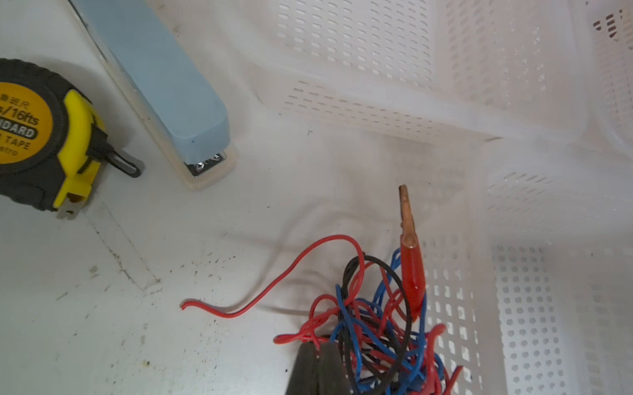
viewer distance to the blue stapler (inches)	5.9
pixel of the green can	not found
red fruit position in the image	red fruit not visible
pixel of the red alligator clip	column 412, row 273
